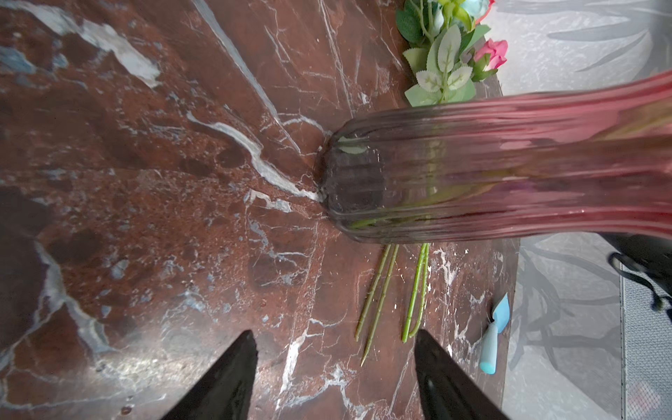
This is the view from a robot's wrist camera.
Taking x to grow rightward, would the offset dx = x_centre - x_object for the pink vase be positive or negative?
Negative
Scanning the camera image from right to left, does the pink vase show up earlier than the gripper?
Yes
